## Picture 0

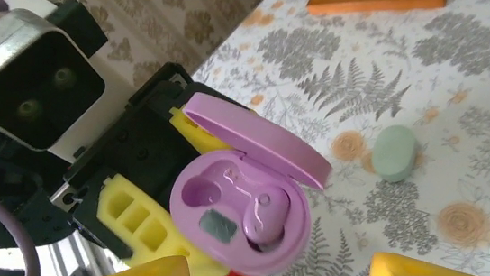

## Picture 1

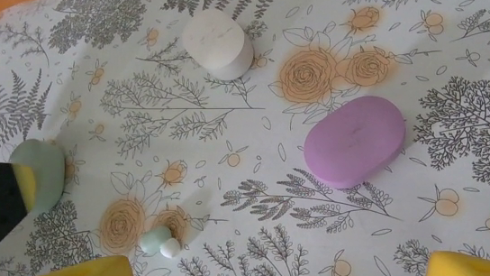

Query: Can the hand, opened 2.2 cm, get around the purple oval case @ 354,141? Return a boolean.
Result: false
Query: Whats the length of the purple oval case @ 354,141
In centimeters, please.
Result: 6
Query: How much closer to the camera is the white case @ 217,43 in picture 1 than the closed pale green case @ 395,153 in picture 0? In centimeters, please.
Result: 11
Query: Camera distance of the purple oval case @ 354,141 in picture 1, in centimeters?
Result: 19
